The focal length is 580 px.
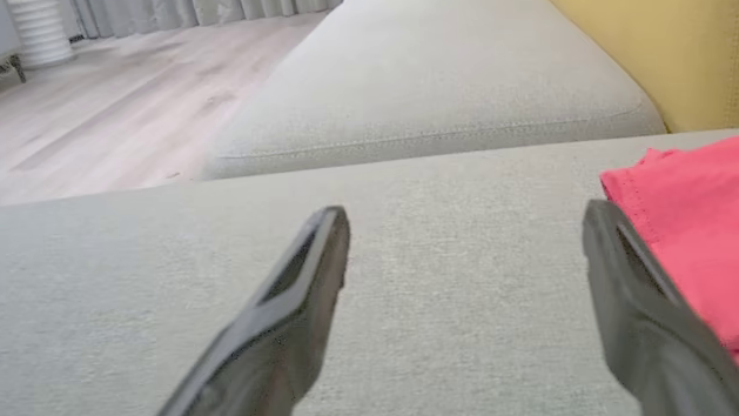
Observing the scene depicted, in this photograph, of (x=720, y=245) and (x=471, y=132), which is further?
(x=471, y=132)

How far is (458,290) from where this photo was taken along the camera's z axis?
29.3cm

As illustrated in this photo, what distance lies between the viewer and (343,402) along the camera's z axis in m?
0.248

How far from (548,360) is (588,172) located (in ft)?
0.634

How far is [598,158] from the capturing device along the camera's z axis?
0.416 metres

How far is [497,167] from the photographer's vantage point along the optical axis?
16.96 inches

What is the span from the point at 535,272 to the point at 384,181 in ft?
0.553

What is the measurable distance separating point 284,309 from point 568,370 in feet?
0.607

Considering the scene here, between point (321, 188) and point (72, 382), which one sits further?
point (321, 188)

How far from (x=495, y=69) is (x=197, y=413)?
69.4 centimetres

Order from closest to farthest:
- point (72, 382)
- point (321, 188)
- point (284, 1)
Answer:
point (72, 382) < point (321, 188) < point (284, 1)

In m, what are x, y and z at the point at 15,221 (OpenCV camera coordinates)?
(-0.275, 0.010, 0.497)

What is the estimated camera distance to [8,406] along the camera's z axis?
29.0 centimetres

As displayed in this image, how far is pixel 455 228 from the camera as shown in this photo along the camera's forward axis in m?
0.349

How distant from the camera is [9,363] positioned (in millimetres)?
317

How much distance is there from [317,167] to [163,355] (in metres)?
0.379

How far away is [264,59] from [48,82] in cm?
105.9

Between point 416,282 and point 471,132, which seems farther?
point 471,132

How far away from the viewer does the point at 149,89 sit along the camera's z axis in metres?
2.482

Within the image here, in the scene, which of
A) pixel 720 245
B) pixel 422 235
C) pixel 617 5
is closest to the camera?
pixel 720 245

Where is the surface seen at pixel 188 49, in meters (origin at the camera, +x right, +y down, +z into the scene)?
(-0.929, -0.827, 3.144)

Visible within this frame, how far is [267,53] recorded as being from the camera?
110.62 inches

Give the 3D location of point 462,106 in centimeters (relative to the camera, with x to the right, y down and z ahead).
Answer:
(10.6, -11.6, 64.9)
